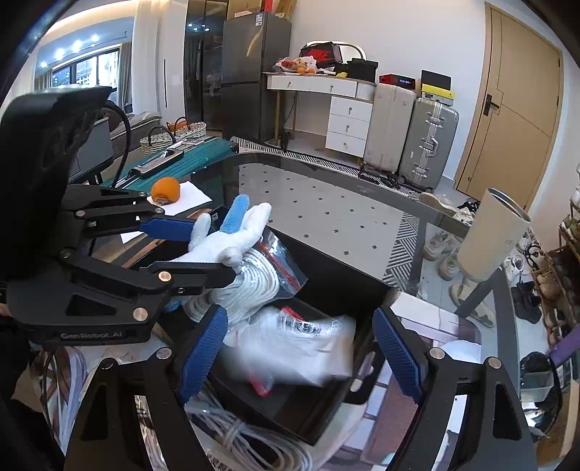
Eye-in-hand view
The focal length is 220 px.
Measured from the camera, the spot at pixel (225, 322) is 4.2 inches away.
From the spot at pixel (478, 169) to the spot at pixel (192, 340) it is 92.8 inches.
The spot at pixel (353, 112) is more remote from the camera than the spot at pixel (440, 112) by 14.9 inches.
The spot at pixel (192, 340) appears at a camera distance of 3.1 inches.
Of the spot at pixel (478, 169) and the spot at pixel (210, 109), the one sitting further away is the spot at pixel (210, 109).
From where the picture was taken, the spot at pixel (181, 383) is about 2.3 inches away.
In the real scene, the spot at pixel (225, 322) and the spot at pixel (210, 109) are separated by 111.7 inches, point to point.
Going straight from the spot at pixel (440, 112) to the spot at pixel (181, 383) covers 69.1 inches.
